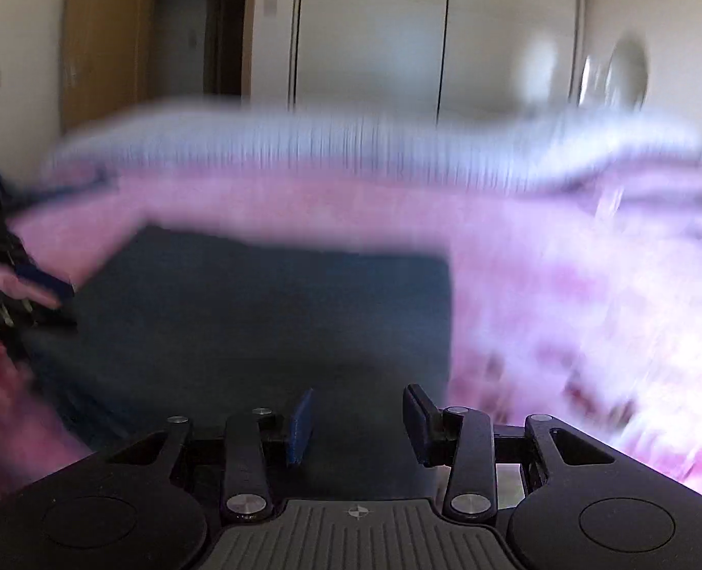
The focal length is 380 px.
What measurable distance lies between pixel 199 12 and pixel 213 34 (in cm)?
20.8

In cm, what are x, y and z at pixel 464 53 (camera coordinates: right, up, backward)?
(56.0, 115.2, -155.0)

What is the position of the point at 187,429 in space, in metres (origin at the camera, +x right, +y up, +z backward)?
(-0.038, -0.033, -0.076)

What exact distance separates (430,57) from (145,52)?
4.916ft

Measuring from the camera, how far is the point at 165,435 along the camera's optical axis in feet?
0.239

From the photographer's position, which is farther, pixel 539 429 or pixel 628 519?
pixel 539 429

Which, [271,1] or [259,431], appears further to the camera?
[271,1]

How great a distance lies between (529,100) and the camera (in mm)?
1588

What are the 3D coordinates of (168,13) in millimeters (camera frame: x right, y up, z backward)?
(-1225, 1836, -1812)

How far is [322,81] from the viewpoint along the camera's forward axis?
5.634 feet

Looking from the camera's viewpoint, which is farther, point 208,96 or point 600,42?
point 208,96

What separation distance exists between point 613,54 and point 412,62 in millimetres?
1022

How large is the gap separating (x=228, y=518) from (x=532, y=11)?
84.86 inches

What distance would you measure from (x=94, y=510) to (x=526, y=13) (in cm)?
215.5

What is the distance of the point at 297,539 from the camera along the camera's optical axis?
0.158 ft

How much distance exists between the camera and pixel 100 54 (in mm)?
1234

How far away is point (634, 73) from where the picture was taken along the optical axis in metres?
1.094

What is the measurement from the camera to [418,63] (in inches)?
63.64

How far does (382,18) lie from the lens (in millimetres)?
1524

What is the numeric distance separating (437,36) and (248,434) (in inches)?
78.03

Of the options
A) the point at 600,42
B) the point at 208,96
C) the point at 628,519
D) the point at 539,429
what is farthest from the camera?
the point at 208,96

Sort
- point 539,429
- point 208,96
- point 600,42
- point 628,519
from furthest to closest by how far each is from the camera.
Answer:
point 208,96 → point 600,42 → point 539,429 → point 628,519

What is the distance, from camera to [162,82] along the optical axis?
2.059 m
